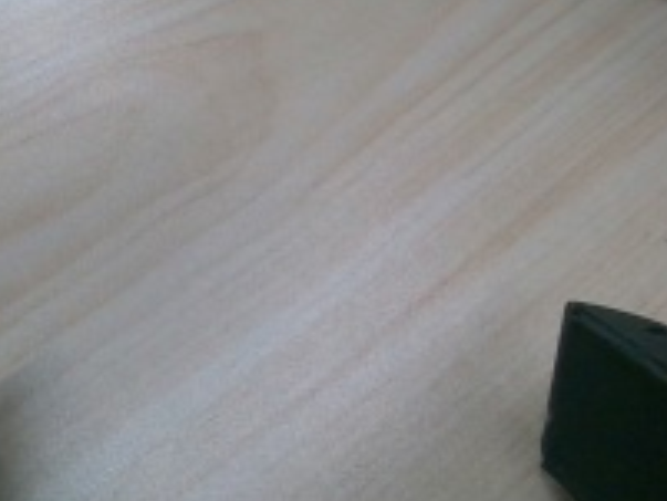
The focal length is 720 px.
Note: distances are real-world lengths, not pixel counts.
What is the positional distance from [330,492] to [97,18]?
10.6 centimetres

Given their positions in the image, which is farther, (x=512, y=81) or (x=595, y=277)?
(x=512, y=81)

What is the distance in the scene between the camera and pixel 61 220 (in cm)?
12.0

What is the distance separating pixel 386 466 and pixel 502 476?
1.7cm

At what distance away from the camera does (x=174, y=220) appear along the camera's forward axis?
123 millimetres

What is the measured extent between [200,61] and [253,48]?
1.1 cm

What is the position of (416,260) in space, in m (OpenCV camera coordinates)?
(0.013, 0.002, 0.127)

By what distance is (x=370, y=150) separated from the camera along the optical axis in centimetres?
13.8

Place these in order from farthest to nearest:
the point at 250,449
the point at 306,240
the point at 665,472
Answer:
1. the point at 306,240
2. the point at 250,449
3. the point at 665,472

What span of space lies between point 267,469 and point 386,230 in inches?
1.87

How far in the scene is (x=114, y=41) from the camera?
0.472 ft

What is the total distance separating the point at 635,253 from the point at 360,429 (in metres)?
0.059

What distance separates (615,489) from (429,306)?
0.044 m

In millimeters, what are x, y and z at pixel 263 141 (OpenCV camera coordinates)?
(-13, -20, 136)

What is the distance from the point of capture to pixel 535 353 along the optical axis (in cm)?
12.1

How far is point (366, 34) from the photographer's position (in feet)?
0.508

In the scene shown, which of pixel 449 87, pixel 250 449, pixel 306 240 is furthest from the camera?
pixel 449 87

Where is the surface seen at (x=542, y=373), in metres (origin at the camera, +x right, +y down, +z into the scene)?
(0.032, 0.019, 0.119)

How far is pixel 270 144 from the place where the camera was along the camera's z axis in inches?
5.34

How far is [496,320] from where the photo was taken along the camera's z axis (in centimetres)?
12.3

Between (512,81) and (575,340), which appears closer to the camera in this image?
(575,340)

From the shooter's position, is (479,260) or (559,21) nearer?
(479,260)

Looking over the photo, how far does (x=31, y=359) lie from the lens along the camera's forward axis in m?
0.105
